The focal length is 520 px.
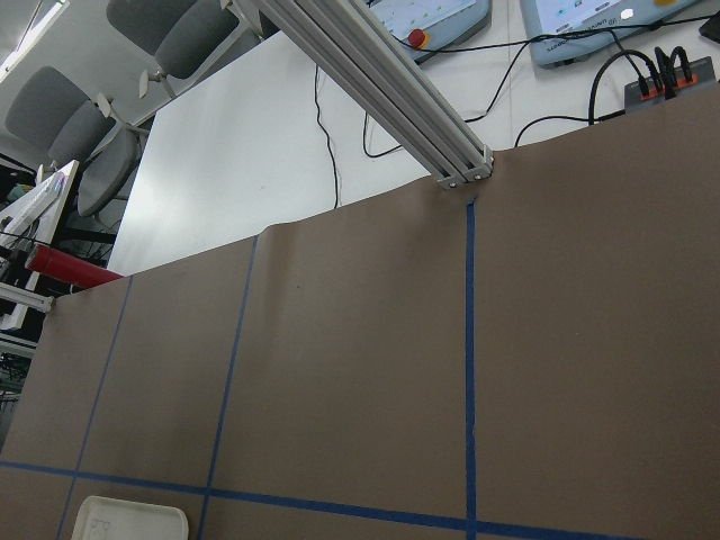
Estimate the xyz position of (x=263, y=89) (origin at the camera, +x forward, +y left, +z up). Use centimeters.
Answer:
(127.3, 23.9, 43.8)

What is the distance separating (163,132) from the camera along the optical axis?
157.3cm

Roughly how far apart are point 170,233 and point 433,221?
870 millimetres

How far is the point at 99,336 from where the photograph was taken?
1098mm

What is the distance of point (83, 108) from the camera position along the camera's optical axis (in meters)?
2.729

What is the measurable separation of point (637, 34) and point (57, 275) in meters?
1.250

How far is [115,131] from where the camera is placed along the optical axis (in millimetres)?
3022

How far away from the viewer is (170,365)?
35.06 inches

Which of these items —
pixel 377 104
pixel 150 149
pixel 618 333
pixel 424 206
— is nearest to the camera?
pixel 618 333

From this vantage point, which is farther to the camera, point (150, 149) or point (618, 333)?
point (150, 149)

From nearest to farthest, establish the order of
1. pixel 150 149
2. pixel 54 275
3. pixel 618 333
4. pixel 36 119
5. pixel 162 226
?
pixel 618 333 < pixel 54 275 < pixel 162 226 < pixel 150 149 < pixel 36 119

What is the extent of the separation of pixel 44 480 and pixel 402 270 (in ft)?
2.878

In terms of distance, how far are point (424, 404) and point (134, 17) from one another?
7.490ft

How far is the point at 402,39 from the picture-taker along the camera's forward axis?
3.078 feet

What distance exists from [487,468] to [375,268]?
0.924ft

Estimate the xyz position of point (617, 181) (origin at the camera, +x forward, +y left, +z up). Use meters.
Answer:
(0.511, -0.251, 0.085)

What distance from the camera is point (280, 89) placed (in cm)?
122.1

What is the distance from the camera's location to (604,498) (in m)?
0.418

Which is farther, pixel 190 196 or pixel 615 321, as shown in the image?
pixel 190 196

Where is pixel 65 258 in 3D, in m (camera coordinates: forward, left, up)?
(1.236, 0.703, 0.024)

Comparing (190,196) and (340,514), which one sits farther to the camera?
(190,196)

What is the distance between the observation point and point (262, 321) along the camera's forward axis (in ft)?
2.552

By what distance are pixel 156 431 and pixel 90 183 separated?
2.370m
